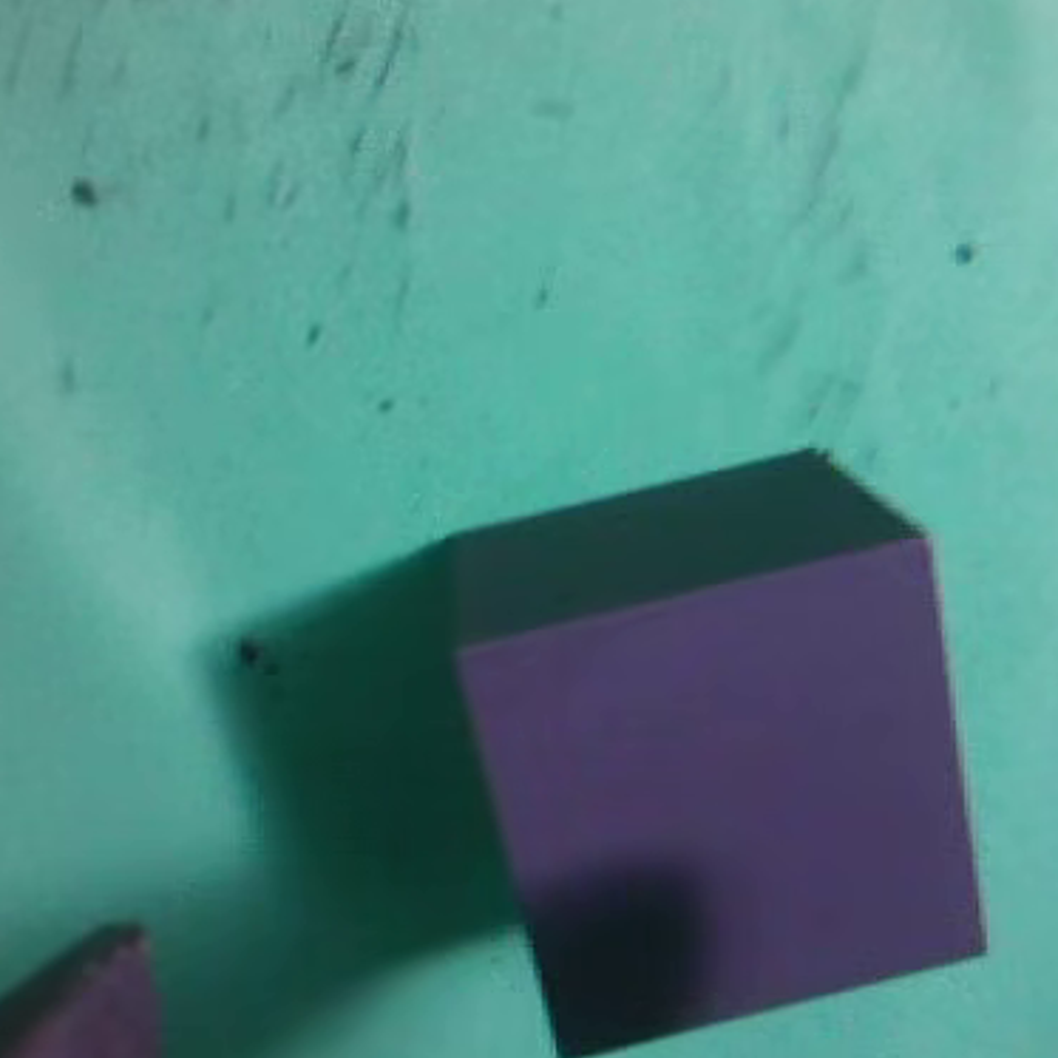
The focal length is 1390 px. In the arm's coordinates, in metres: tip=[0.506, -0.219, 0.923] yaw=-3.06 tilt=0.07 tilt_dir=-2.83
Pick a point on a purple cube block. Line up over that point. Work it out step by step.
Purple cube block: at (719, 792)
Spot straight below the gripper: (586, 677)
Offset right in the picture ~ 0.017 m
Offset up in the picture ~ -0.015 m
Picture right, in the arm's axes = (cos(yaw), sin(yaw)) = (cos(-3.06), sin(-3.06)) = (-0.997, -0.082)
Picture up, in the arm's axes = (-sin(yaw), cos(yaw)) = (0.082, -0.997)
Move = offset right * picture right + offset up * picture up = 0.017 * (-0.997, -0.082) + (-0.015) * (0.082, -0.997) = (-0.018, 0.014) m
Target = tip + move = (0.506, -0.219) + (-0.018, 0.014) = (0.488, -0.205) m
Distance to move = sqrt((-0.018)**2 + 0.014**2) = 0.023 m
Lined up to begin with (within 0.02 m)? 0.023 >= 0.02, so no
